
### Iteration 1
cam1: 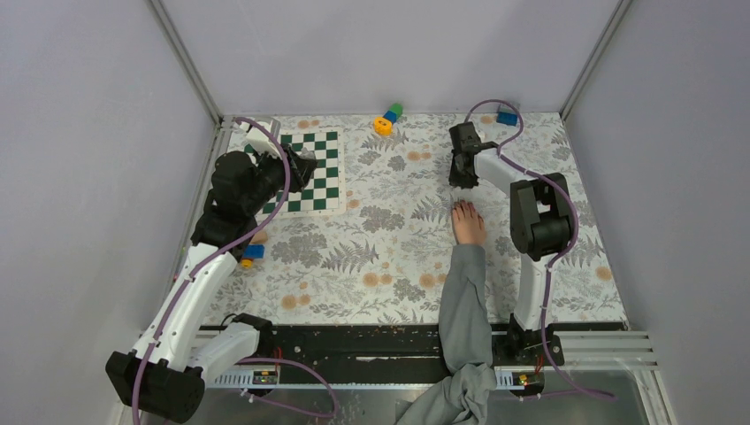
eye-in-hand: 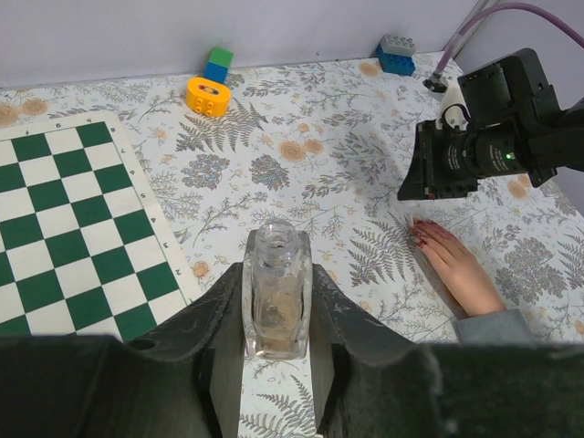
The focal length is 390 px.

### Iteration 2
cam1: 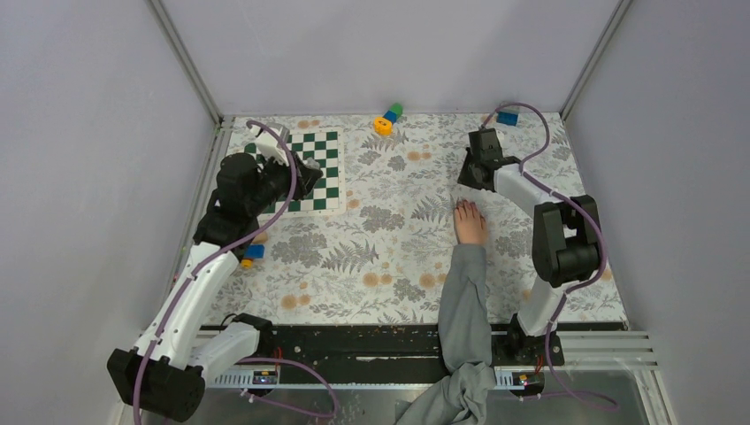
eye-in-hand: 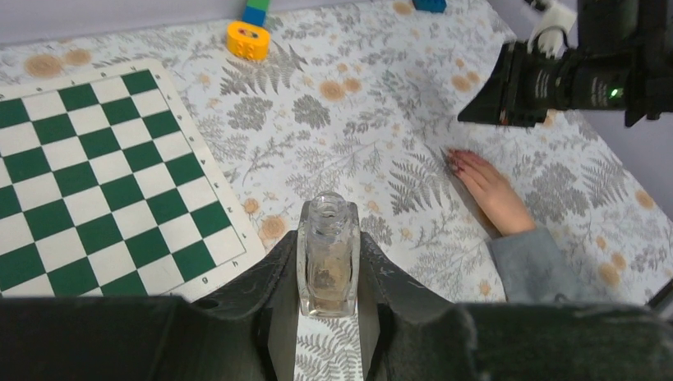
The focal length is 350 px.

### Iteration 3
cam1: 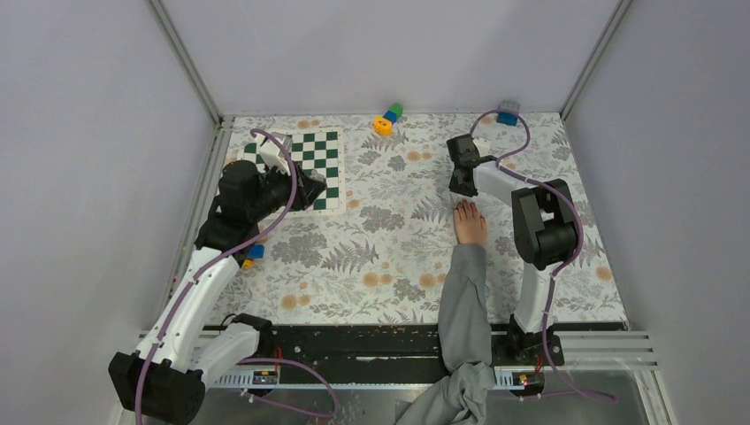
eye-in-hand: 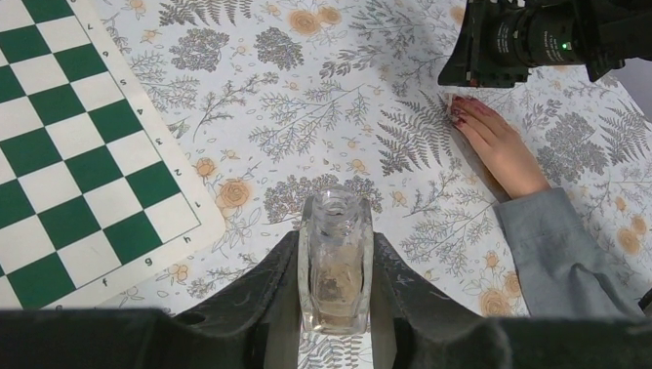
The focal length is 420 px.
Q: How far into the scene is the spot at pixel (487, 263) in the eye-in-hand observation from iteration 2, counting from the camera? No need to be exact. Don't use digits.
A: Fifty centimetres
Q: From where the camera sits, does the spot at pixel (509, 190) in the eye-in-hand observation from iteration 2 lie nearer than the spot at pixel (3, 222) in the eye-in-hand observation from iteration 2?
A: No
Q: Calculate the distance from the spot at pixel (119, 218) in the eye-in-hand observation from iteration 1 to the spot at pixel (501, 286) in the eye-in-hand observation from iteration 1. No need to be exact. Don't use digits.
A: Fifty-four centimetres
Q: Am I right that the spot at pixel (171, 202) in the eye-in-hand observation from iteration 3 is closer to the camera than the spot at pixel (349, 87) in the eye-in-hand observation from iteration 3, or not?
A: Yes
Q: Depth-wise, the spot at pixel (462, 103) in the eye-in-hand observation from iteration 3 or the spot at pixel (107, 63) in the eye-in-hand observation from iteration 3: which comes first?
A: The spot at pixel (107, 63) in the eye-in-hand observation from iteration 3
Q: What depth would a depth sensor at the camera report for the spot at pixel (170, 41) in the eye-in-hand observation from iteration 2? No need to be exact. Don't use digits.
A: Fifty-two centimetres
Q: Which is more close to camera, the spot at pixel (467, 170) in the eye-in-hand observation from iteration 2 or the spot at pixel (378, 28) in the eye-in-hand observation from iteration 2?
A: The spot at pixel (467, 170) in the eye-in-hand observation from iteration 2
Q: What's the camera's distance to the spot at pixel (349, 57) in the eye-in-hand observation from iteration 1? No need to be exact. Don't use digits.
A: Seventy-eight centimetres
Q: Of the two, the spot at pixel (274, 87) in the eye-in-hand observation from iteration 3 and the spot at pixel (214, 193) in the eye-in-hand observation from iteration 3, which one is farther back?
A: The spot at pixel (274, 87) in the eye-in-hand observation from iteration 3
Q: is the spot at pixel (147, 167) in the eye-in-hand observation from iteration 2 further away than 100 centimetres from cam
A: No
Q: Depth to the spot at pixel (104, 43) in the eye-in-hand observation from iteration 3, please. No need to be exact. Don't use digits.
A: Forty-four centimetres
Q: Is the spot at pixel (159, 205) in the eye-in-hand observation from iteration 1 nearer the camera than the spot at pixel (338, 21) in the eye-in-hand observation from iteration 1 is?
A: Yes
